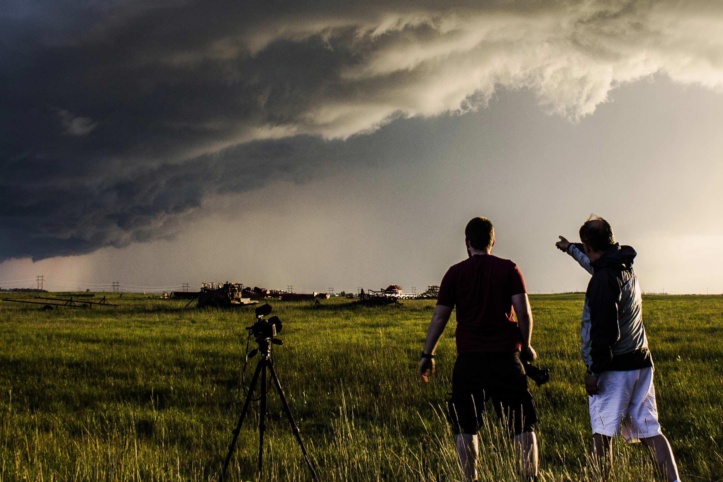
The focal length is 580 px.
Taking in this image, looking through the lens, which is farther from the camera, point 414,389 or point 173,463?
point 414,389

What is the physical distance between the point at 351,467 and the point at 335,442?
148 cm

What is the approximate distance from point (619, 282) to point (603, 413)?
1.20 meters

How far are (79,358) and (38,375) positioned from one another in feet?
7.62

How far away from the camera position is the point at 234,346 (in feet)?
61.8

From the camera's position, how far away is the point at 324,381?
13294 millimetres

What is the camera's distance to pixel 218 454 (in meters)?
7.92

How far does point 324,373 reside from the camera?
14052 mm

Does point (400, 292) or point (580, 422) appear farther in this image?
point (400, 292)

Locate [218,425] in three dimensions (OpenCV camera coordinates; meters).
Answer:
(-2.38, 3.04, 9.64)

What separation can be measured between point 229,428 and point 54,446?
2628mm

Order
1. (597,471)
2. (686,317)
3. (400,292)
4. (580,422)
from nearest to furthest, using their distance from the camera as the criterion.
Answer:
(597,471), (580,422), (686,317), (400,292)

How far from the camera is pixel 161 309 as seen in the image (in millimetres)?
39489

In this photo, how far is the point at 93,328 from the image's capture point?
25896mm

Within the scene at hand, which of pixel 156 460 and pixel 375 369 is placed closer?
pixel 156 460

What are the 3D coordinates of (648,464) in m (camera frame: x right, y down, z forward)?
(2.59, 2.03, 5.70)

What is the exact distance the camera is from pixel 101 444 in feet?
25.5

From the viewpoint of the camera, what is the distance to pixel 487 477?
527cm

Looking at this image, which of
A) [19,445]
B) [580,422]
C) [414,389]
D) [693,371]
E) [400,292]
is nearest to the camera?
[19,445]

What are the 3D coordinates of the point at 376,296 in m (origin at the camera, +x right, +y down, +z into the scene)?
(0.92, 3.87, 41.18)

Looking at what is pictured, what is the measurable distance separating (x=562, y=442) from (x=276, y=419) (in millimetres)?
4552

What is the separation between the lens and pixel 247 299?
139ft

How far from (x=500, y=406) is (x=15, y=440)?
690 cm
